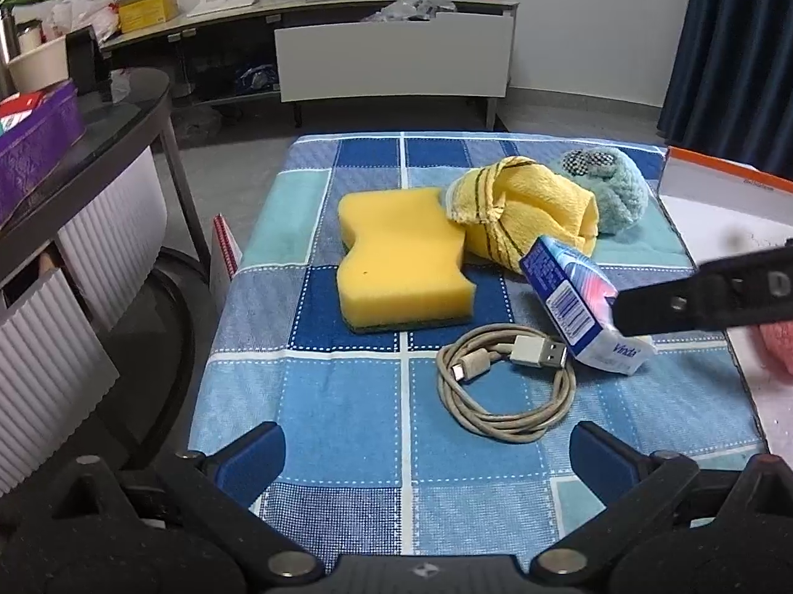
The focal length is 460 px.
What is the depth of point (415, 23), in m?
0.92
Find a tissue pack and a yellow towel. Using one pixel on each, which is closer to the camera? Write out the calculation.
Tissue pack: pixel (578, 301), depth ≈ 20.2 cm
Yellow towel: pixel (522, 209), depth ≈ 25.7 cm
Comparison: 20.2 < 25.7
Closer to the camera: tissue pack
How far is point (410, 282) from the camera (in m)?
0.23
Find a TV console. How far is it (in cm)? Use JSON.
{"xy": [395, 56], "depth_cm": 98.1}
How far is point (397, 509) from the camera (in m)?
0.17
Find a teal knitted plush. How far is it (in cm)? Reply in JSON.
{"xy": [608, 189], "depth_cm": 28.2}
